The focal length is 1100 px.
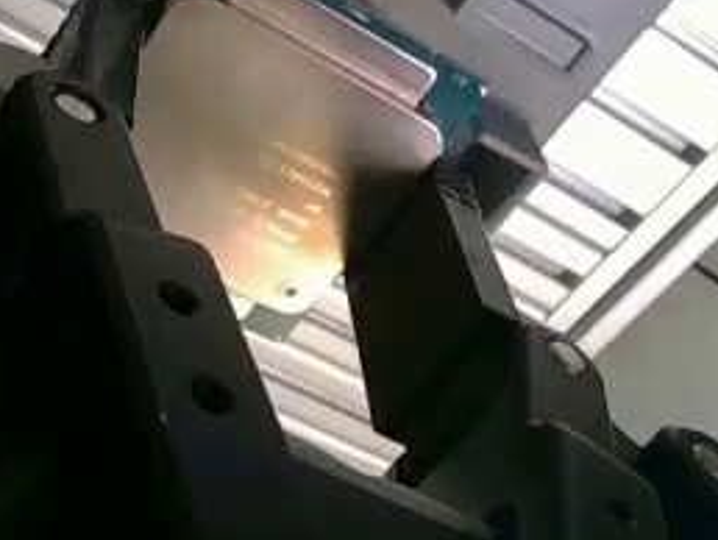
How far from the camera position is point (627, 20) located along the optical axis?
1.431 feet

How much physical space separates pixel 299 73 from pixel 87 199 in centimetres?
5.0

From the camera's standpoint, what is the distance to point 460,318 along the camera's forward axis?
132 mm

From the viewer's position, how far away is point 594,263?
52.0 centimetres

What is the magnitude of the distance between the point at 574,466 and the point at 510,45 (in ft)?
1.139

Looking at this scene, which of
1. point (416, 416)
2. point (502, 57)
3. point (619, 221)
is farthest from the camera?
point (619, 221)

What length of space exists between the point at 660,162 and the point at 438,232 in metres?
0.369

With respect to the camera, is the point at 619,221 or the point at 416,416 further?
the point at 619,221

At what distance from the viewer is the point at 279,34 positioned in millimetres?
134

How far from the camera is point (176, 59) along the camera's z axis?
13.4 cm

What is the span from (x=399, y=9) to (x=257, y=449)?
36.3 centimetres

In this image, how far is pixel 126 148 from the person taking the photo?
105 millimetres

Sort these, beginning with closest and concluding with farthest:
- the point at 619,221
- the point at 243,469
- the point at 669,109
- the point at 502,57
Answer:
1. the point at 243,469
2. the point at 502,57
3. the point at 669,109
4. the point at 619,221

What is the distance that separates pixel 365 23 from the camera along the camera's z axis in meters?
0.137

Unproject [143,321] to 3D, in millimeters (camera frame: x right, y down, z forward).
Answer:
(-16, 4, 80)

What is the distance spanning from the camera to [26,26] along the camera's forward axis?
0.413 m

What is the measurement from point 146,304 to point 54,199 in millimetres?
16

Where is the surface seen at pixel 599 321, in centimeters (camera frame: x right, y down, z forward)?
(11.3, 2.3, 54.2)

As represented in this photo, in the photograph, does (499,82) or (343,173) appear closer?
(343,173)

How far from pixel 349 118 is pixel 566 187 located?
0.363m

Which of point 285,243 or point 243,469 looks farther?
point 285,243

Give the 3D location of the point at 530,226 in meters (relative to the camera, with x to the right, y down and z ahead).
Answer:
(0.075, -0.020, 0.503)

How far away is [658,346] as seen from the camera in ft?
5.175
